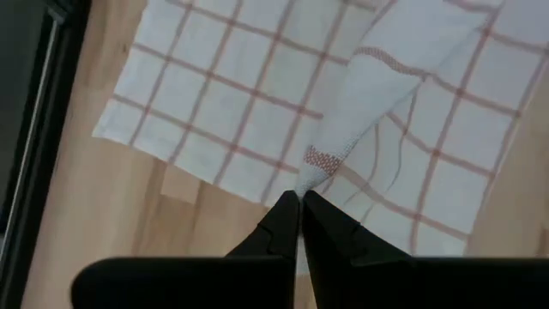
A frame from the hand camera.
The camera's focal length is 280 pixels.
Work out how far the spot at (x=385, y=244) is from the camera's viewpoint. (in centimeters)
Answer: 6.6 cm
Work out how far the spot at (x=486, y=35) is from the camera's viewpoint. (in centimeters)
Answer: 27.2 cm
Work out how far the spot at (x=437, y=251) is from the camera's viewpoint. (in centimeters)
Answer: 28.1 cm
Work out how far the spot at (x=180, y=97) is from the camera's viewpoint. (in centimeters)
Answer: 31.7 cm
